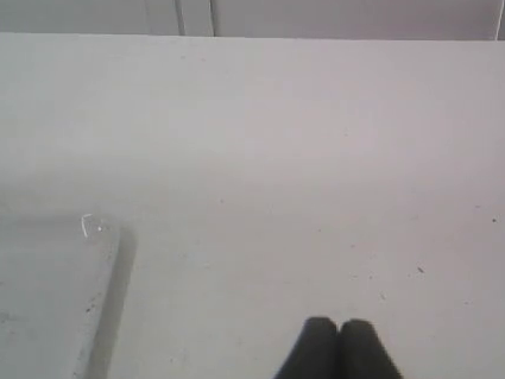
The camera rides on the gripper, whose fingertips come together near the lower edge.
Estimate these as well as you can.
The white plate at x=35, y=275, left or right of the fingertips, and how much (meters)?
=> It's 0.184 m left.
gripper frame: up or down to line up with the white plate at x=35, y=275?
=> The gripper should go down.
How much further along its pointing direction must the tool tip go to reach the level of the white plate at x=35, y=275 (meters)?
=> Approximately 0.228 m.
